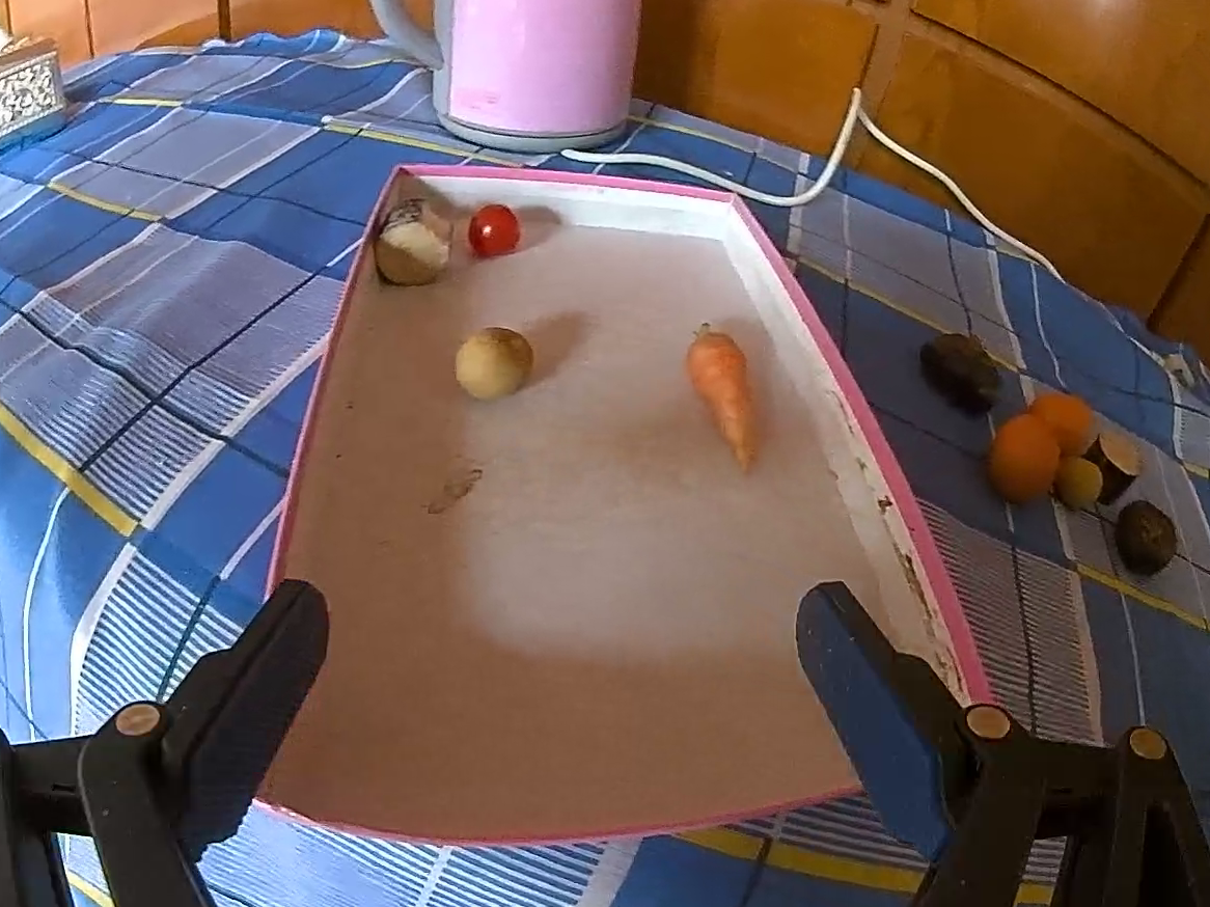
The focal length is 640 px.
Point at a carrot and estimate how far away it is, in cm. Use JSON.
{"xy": [722, 389], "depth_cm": 23.0}
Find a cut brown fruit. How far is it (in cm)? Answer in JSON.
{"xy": [413, 243], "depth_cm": 25.9}
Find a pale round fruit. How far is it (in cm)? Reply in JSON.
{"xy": [495, 363], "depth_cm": 21.5}
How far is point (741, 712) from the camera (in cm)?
15.5
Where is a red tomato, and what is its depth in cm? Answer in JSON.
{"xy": [495, 228], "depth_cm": 28.8}
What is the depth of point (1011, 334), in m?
0.350
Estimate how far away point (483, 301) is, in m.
0.271
